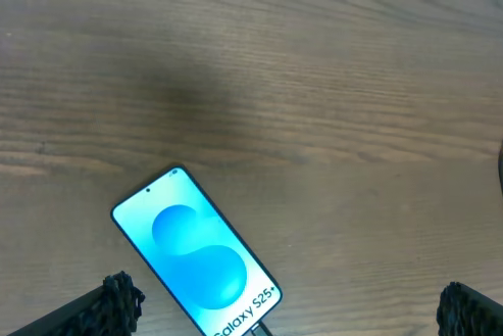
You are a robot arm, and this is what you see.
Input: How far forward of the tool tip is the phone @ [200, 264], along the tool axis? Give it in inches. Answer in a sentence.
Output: The axial distance from the jaws to the phone @ [200, 264] is 6.2in.
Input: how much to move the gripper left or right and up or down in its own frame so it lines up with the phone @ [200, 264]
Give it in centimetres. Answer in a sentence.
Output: The sideways and vertical offset from the gripper's axis to the phone @ [200, 264] is 7.7cm to the left and 11.8cm down.
